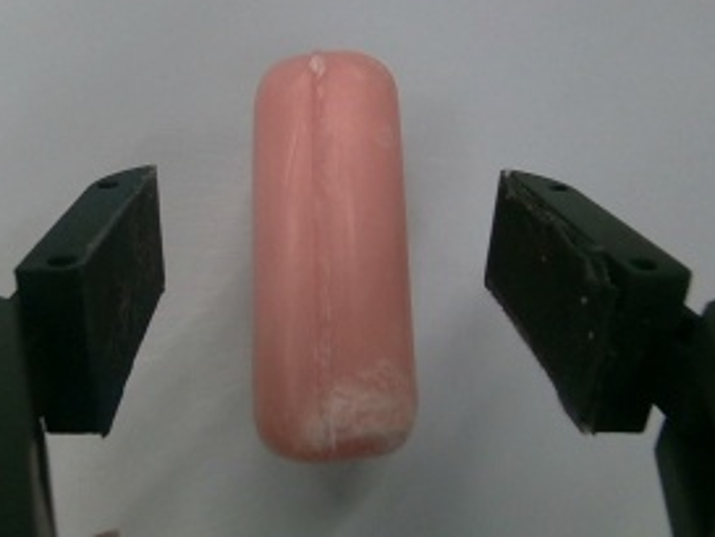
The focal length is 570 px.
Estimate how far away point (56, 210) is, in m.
0.16
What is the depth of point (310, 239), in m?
0.10
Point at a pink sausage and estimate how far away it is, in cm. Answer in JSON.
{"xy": [331, 255], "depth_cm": 10.2}
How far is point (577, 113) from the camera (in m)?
0.17
